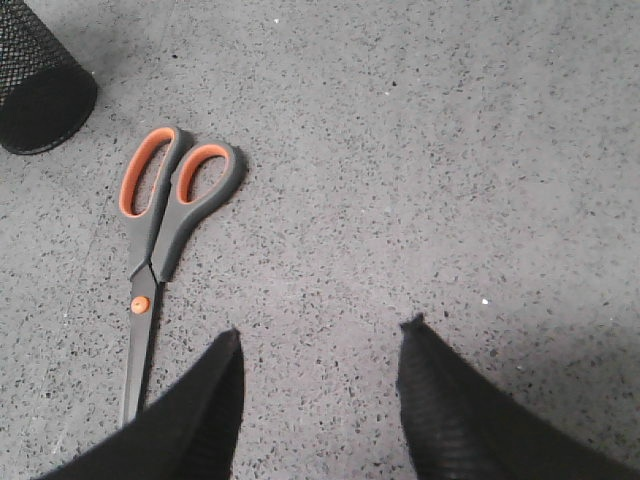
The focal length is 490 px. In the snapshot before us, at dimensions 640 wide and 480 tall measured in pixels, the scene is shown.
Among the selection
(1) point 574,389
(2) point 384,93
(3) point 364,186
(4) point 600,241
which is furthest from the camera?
(2) point 384,93

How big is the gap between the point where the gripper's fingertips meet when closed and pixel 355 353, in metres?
0.129

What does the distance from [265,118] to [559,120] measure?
17.8cm

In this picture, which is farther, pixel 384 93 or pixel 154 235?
pixel 384 93

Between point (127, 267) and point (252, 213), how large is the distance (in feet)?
0.267

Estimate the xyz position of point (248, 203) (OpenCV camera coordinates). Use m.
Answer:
(-0.046, -0.016, 0.297)

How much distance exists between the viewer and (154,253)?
28.4 centimetres

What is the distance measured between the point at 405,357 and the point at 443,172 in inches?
7.34

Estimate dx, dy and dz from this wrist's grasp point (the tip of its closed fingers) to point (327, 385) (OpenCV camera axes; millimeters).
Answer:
(1, 44, 121)

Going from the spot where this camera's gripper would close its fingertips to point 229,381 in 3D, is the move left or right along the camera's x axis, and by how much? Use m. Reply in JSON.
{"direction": "left", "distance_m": 0.019}

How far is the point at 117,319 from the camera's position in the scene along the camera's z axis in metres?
0.280

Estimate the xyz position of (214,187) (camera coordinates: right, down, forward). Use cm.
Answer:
(-6.5, -2.5, 29.3)

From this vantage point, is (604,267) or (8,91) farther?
(8,91)

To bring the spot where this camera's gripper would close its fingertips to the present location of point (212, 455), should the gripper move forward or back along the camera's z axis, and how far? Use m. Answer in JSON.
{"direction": "back", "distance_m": 0.034}

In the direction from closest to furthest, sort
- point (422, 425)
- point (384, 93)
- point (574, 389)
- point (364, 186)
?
point (422, 425)
point (574, 389)
point (364, 186)
point (384, 93)

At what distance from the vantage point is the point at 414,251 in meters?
0.259

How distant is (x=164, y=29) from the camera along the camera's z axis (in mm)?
389

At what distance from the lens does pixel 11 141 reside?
353 mm

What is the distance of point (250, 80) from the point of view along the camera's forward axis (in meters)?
0.343

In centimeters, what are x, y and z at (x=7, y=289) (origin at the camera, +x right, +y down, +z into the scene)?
(-19.6, 3.7, 30.6)

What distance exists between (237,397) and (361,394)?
144 mm

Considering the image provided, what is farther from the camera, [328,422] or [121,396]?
[121,396]

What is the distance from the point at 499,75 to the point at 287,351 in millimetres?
205

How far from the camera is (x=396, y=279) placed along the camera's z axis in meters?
0.255

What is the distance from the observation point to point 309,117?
1.039ft

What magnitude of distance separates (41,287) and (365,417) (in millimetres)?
211

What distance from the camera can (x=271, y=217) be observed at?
0.289 meters
